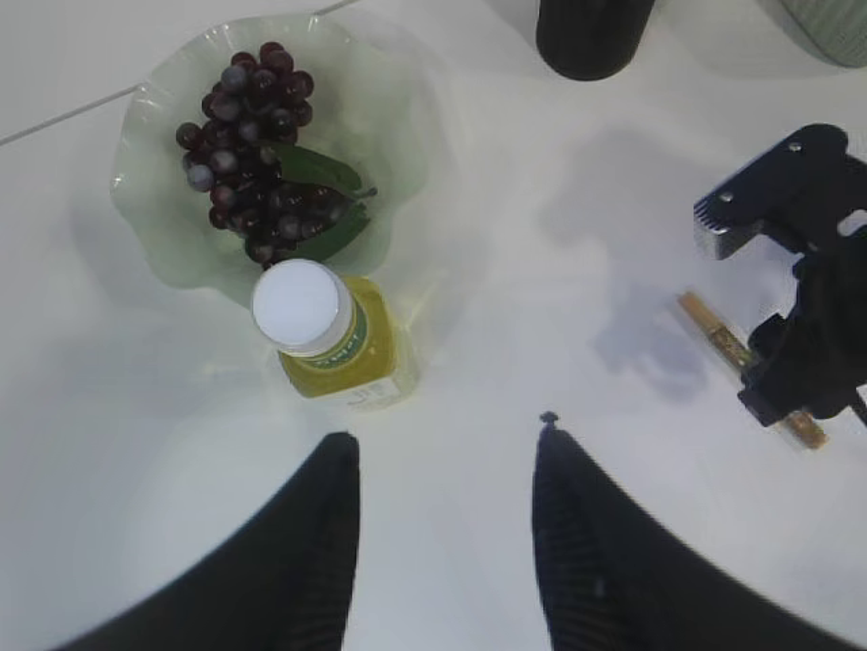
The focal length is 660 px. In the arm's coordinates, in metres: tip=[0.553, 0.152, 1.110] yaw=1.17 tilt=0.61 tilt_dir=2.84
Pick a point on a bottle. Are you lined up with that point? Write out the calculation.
Bottle: at (332, 341)
Going straight down, the gripper lands at: (474, 468)
Offset right in the image ≈ -0.058 m
Offset up in the image ≈ 0.054 m
Image right, in the arm's axes = (cos(yaw), sin(yaw)) = (cos(1.17), sin(1.17)) = (0.390, 0.921)
Image up, in the arm's axes = (-sin(yaw), cos(yaw)) = (-0.921, 0.390)
Move = offset right * image right + offset up * image up = -0.058 * (0.390, 0.921) + 0.054 * (-0.921, 0.390) = (-0.072, -0.032) m
Goal = tip + move = (0.553, 0.152) + (-0.072, -0.032) = (0.481, 0.120) m
Distance to move = sqrt((-0.072)^2 + (-0.032)^2) = 0.079 m
Lined up (within 0.02 m)? 0.079 >= 0.02, so no
